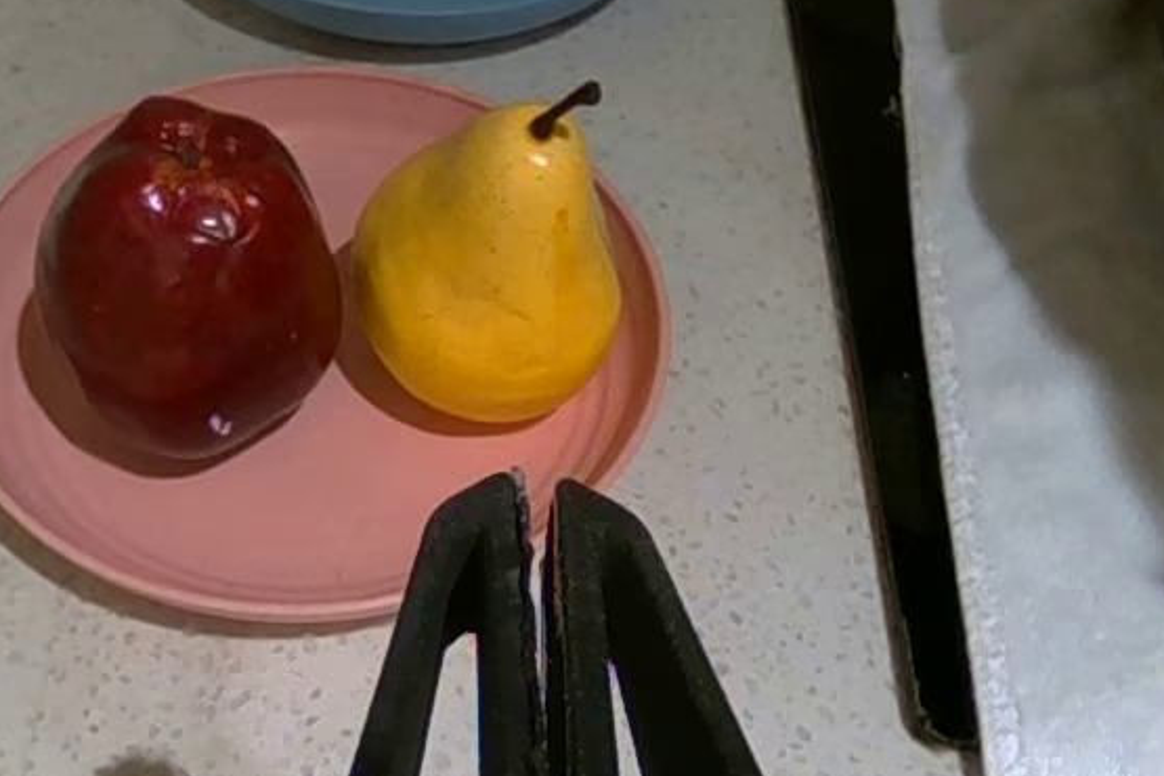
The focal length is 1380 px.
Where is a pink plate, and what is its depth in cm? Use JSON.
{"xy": [267, 537], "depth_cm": 35.5}
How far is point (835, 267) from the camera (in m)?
0.42
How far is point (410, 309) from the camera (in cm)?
34.2
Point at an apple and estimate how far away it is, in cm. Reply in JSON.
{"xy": [191, 307], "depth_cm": 31.0}
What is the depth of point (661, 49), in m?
0.48
